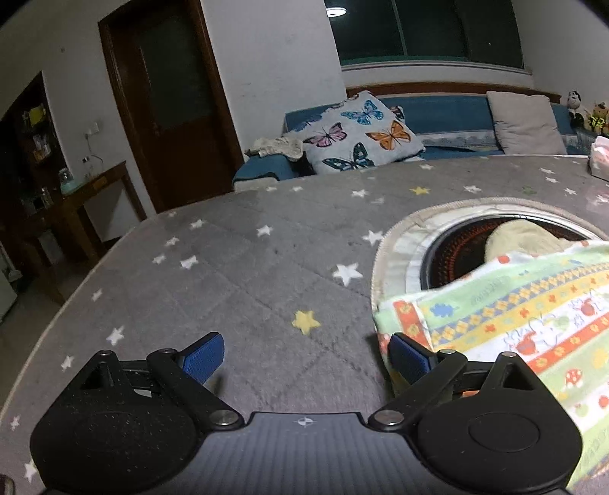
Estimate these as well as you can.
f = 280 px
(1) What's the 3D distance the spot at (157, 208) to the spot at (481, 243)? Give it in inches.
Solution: Best guess: 93.5in.
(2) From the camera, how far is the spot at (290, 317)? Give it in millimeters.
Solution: I'd estimate 211mm.
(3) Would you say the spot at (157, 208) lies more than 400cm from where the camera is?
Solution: No
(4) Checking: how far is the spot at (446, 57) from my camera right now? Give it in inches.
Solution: That's 71.9in.
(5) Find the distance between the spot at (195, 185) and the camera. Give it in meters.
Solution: Maybe 2.082m.
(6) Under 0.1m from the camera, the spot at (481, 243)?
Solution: No
